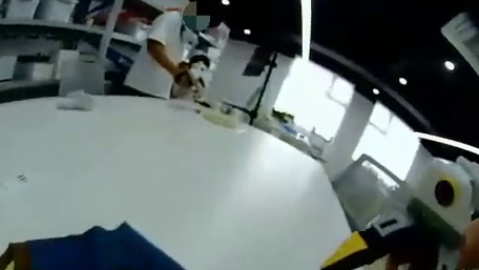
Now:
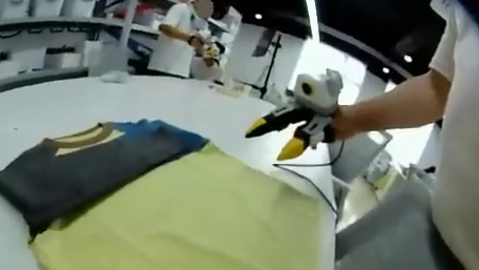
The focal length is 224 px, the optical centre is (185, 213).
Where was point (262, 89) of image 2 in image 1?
[251, 113]
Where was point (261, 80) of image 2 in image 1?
[251, 103]
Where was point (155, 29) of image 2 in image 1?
[139, 41]
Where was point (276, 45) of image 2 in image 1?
[271, 65]
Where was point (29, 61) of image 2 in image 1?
out of view
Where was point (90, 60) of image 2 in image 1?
[63, 72]
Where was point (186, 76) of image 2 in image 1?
[166, 97]
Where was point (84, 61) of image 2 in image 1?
[57, 72]
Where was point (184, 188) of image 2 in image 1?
out of view
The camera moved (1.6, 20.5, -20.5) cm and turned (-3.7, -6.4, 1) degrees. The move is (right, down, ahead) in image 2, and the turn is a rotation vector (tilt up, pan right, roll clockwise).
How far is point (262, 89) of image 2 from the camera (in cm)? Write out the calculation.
In image 1: (251, 113)
Lens distortion: too large to triangulate
Depth by eye ≈ 188.5 cm
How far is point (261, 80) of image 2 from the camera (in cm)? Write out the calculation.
In image 1: (251, 103)
Lens distortion: too large to triangulate
Depth by eye ≈ 188.7 cm
